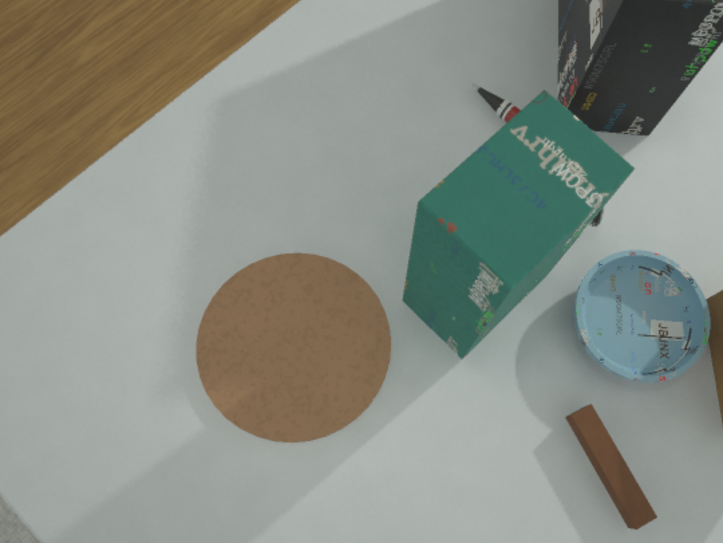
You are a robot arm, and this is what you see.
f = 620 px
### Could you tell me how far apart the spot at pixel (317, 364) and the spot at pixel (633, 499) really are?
17.3 centimeters

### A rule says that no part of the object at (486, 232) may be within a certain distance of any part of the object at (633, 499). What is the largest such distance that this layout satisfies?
5.9 centimeters

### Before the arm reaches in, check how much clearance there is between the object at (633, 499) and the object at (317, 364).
9.7 centimeters

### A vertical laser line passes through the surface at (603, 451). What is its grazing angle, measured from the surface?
89 degrees

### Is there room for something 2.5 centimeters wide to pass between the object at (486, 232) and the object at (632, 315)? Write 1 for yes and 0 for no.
0

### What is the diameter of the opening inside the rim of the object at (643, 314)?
6.6 centimeters

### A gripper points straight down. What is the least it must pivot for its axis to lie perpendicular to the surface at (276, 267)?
0 degrees

